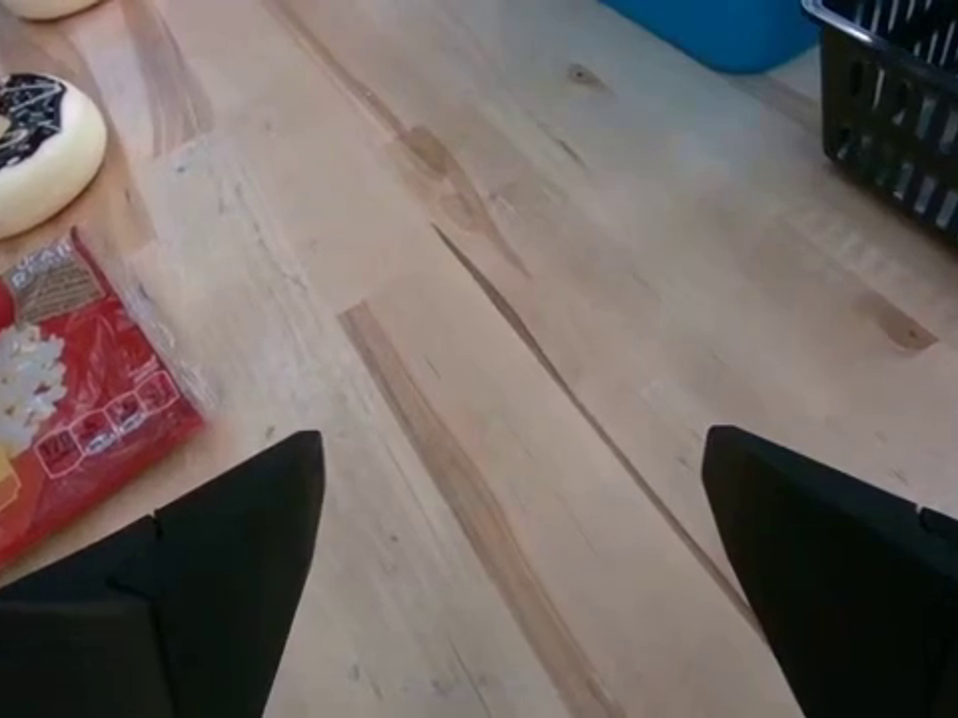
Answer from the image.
I need to line up with the chocolate donut at (0,158). How far sideways? (in mm)
=> 191 millimeters left, approximately.
How far does the chocolate donut at (0,158) lie from the point of view of this shot? (in mm)
=> Looks like 245 millimeters.
For the chocolate donut at (0,158), give the up-or-down offset from the gripper's boresight in the wrist image. (in mm)
=> Moving 39 millimeters up aligns it.
